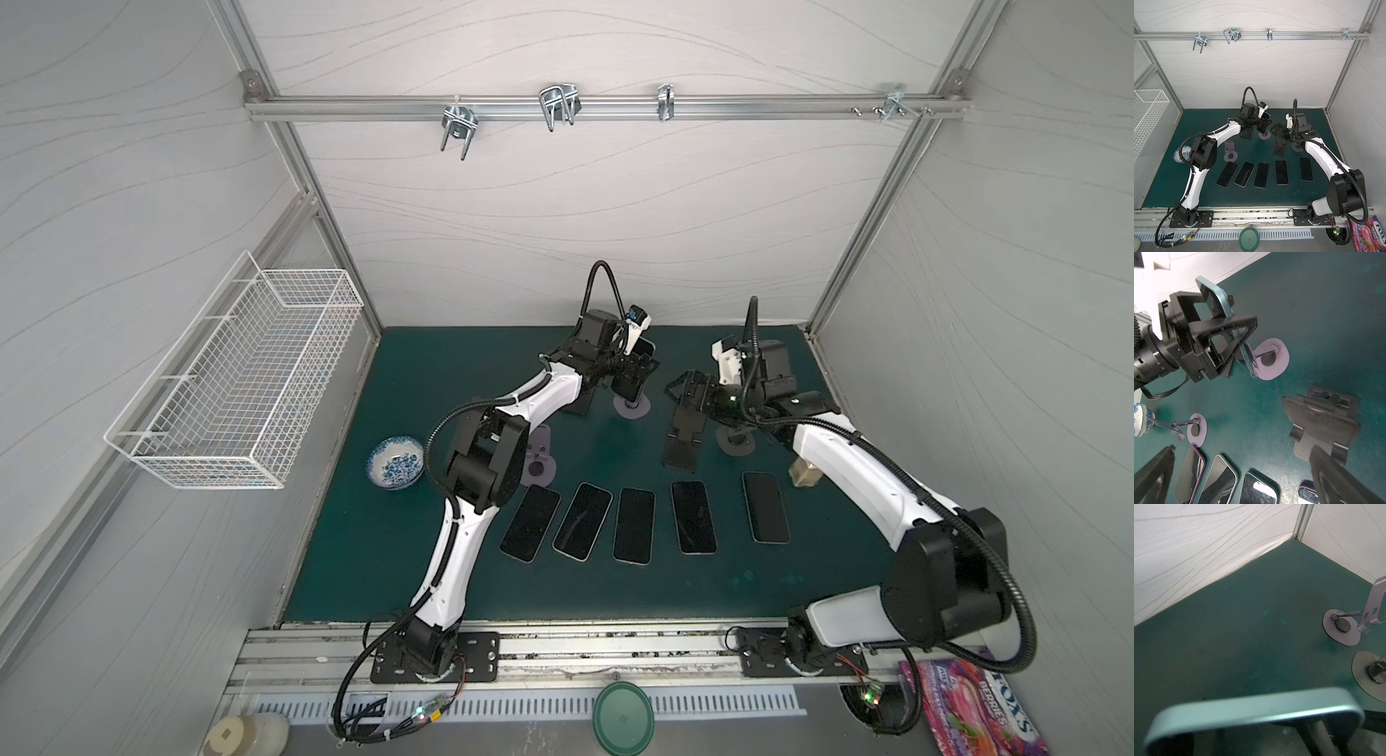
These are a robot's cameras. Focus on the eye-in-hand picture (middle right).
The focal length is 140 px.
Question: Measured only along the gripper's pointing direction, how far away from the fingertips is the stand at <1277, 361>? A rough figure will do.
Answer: 21 cm.

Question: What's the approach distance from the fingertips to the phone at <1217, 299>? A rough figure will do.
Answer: 10 cm.

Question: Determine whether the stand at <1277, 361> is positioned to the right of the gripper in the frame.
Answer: Yes.

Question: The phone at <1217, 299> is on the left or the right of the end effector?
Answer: Left.

